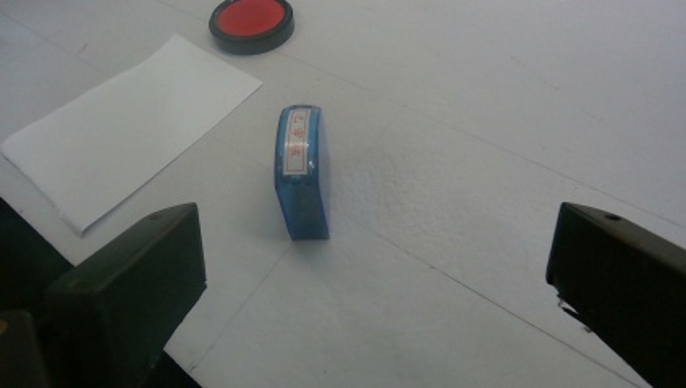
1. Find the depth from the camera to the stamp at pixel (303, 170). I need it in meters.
Around 0.150 m.
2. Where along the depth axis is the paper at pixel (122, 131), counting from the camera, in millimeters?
About 243 mm from the camera.
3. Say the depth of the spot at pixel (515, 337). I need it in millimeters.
Somewhere near 163 mm.
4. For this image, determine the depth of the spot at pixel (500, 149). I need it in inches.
It's roughly 8.6 in from the lens.
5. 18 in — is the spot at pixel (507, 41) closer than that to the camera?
yes
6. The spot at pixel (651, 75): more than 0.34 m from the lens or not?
no
